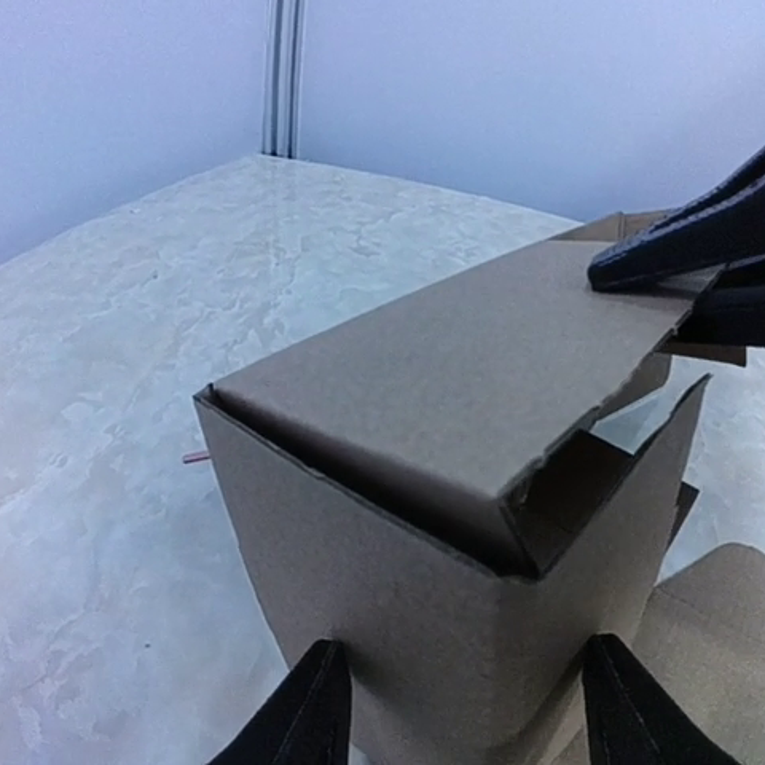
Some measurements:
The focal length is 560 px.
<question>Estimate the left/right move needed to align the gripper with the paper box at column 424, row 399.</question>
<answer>0.006 metres to the left or so.</answer>
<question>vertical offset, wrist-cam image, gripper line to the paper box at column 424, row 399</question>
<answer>0.053 metres up in the wrist view.</answer>
